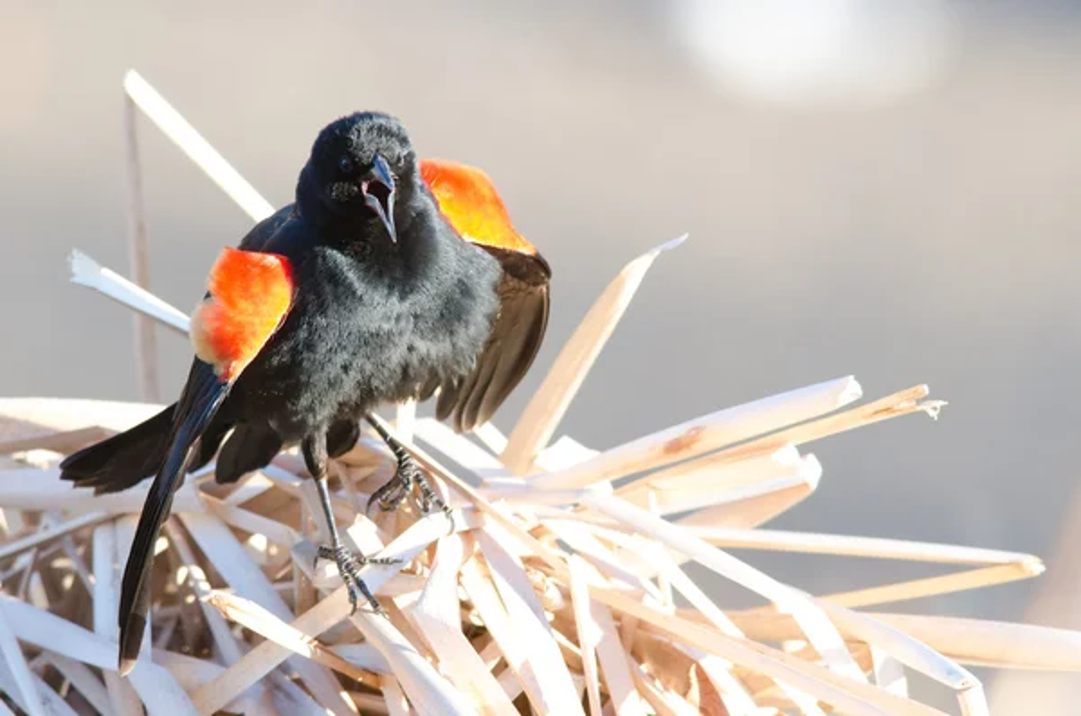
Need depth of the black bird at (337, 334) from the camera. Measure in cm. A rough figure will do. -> 59 centimetres.
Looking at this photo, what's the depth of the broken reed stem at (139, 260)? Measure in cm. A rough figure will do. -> 66 centimetres.
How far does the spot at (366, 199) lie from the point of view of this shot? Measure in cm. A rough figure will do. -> 59 centimetres.
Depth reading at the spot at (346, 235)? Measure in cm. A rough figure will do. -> 60 centimetres.
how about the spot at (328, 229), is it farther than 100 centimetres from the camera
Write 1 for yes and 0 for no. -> 0
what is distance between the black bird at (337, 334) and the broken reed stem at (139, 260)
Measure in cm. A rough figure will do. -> 9 centimetres.
